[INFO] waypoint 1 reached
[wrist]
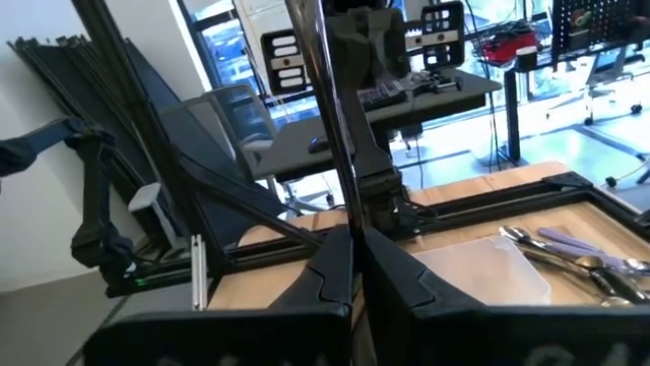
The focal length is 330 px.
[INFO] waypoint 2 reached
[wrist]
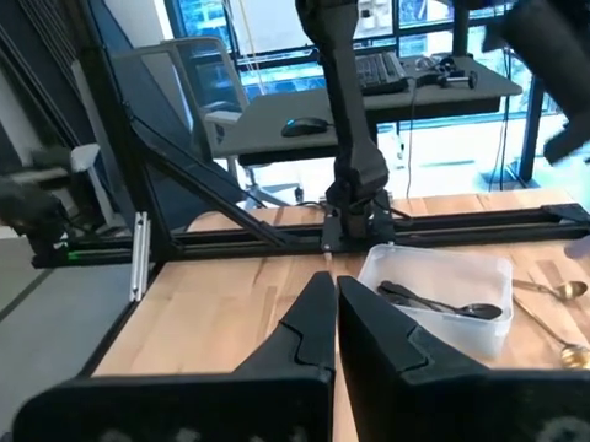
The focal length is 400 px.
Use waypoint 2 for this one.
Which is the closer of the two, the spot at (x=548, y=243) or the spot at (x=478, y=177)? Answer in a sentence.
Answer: The spot at (x=548, y=243) and the spot at (x=478, y=177) differ in depth, and the closer of them is the spot at (x=548, y=243).
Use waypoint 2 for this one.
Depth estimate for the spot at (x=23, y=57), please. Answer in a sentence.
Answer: The spot at (x=23, y=57) has a depth from the camera of 2.40 m.
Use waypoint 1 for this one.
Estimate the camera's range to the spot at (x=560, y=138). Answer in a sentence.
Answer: The spot at (x=560, y=138) has a depth from the camera of 2.61 m.
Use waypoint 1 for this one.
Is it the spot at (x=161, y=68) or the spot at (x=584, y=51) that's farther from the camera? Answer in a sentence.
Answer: Of the spot at (x=161, y=68) and the spot at (x=584, y=51), the more distant from the viewpoint is the spot at (x=161, y=68).
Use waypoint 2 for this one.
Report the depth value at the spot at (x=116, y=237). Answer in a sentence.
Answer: The range from the camera to the spot at (x=116, y=237) is 0.84 m.
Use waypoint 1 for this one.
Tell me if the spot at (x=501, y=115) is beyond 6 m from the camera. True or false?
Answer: false
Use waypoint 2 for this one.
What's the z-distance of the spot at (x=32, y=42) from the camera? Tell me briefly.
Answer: The spot at (x=32, y=42) is at a depth of 2.47 m.
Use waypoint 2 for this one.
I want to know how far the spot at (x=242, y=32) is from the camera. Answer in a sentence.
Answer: The camera is separated from the spot at (x=242, y=32) by 3.02 m.
